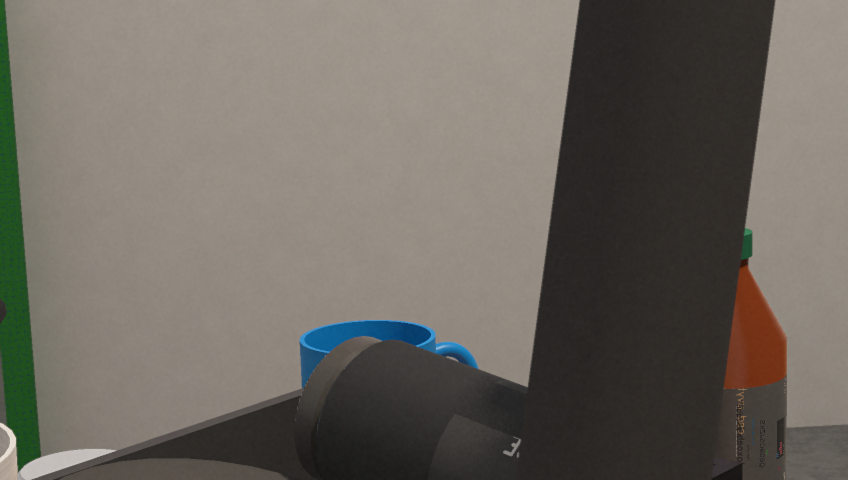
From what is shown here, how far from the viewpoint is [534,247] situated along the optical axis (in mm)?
4099

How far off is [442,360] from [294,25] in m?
3.163

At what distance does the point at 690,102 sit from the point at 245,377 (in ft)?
12.141

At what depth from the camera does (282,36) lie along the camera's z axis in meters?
3.964

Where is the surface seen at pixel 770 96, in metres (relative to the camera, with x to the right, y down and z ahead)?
(0.779, -0.322, 4.068)

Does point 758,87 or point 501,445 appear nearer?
point 758,87

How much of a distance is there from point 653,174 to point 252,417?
529mm

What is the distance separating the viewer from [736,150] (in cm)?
46.5

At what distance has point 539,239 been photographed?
4.096m

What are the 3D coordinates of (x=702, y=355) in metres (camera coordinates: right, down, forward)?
(0.071, 0.030, 0.463)

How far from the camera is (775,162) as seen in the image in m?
4.099

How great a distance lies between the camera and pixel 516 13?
3991 millimetres

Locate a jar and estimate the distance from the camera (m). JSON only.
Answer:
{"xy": [406, 416], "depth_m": 0.826}

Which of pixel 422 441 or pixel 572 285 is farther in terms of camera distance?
pixel 422 441

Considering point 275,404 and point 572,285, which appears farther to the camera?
point 275,404

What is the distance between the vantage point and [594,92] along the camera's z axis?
467 millimetres

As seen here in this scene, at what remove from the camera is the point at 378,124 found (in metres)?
4.018

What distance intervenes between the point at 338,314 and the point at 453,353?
9.506 ft
